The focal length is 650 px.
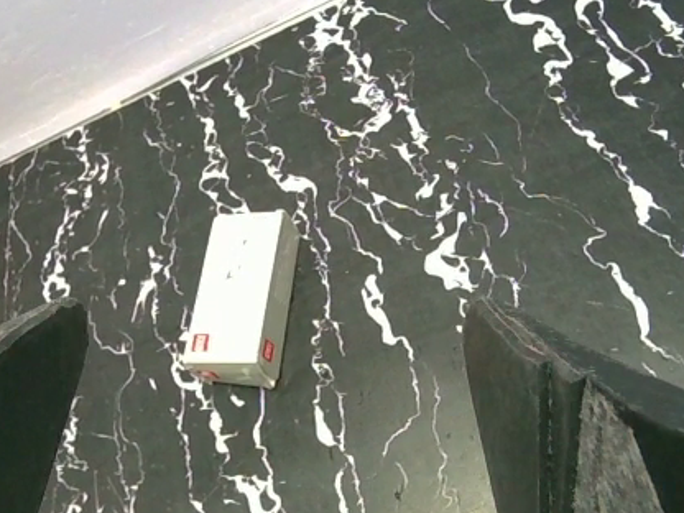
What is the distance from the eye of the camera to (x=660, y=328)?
1.218 ft

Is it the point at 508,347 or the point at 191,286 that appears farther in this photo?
the point at 191,286

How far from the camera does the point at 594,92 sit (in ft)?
1.492

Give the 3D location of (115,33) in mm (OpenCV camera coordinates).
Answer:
(-209, -206, 579)

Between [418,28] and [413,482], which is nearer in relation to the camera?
[413,482]

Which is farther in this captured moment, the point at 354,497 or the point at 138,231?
the point at 138,231

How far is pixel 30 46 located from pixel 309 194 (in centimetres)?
30.6

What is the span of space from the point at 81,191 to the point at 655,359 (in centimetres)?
46.8

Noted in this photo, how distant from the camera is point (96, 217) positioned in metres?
0.546

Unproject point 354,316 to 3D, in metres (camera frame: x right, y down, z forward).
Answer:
(0.008, 0.039, 0.431)

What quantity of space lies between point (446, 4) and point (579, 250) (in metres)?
0.252

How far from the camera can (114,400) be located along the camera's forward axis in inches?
17.96

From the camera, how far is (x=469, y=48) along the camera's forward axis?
0.507 meters

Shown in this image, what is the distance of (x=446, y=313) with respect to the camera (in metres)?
0.413

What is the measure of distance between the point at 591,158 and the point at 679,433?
1.286 feet

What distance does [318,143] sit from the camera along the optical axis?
20.07 inches

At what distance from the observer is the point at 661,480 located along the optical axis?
7.3cm

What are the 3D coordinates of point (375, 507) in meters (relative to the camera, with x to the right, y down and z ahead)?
(0.019, 0.142, 0.372)

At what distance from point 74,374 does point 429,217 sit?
0.336 metres

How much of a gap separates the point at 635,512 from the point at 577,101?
42.2 cm

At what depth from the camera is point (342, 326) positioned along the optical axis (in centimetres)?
43.0

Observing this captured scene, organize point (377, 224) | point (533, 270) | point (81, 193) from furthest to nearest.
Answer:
1. point (81, 193)
2. point (377, 224)
3. point (533, 270)

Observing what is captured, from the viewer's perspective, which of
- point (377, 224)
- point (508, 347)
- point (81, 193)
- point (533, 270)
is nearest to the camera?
point (508, 347)
